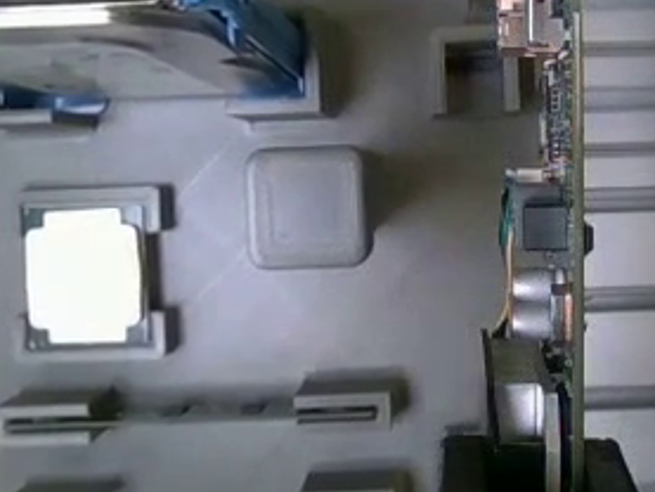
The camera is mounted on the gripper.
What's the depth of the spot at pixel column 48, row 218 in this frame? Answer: About 36.4 cm.
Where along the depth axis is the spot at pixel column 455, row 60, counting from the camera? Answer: About 33.3 cm.
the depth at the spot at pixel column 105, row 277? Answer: About 36.3 cm.
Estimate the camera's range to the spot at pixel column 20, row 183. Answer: About 37.8 cm.
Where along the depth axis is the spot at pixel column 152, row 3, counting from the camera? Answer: About 21.6 cm.
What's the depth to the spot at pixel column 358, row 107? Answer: About 35.8 cm.
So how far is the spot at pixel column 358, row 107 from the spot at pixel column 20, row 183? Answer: About 13.4 cm.
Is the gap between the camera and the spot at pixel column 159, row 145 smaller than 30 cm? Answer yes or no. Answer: No.
